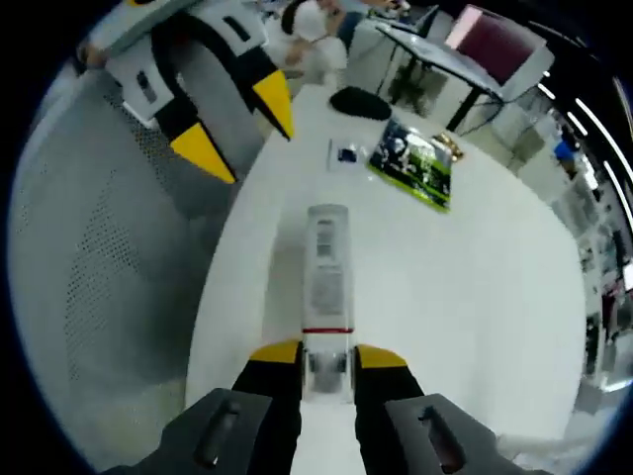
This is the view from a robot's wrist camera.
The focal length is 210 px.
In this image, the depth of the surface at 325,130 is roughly 25 centimeters.
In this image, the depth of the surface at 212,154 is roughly 10 centimeters.
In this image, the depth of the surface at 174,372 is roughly 12 centimeters.
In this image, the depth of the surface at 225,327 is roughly 15 centimeters.
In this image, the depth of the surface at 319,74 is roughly 95 centimeters.
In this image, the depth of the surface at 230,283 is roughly 16 centimeters.
